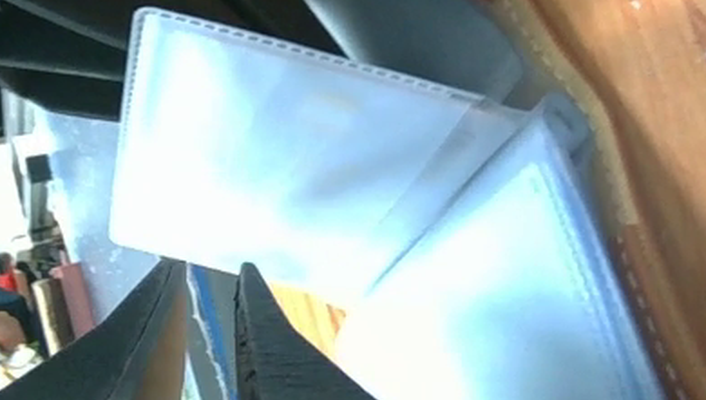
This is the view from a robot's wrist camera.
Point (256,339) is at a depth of 10.2 cm.
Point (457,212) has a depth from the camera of 13.2 cm.
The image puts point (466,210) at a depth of 12.9 cm.
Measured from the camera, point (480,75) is 13.2 cm away.
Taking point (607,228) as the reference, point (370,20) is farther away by 4.1 cm.
